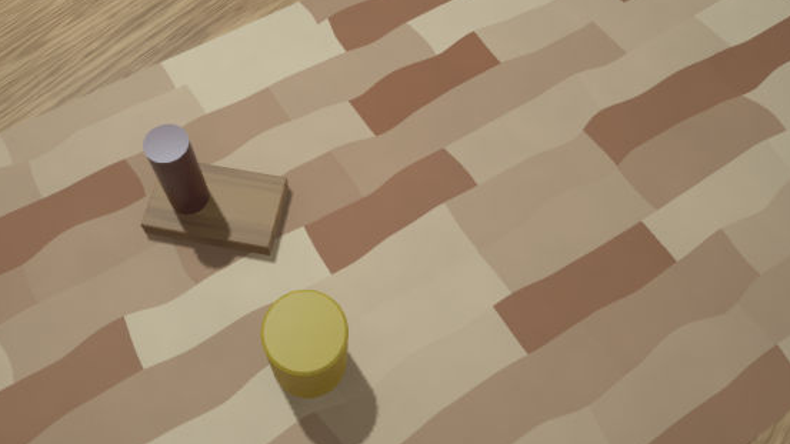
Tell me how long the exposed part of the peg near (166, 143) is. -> 1.9 in
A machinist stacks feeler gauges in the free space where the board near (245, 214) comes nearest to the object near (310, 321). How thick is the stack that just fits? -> 1.4 in
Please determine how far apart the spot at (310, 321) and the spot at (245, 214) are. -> 3.2 in
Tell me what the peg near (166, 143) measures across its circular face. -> 0.7 in
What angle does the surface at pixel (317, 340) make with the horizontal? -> 0 degrees
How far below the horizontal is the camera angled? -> 65 degrees
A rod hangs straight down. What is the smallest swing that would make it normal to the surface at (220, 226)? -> 0 degrees
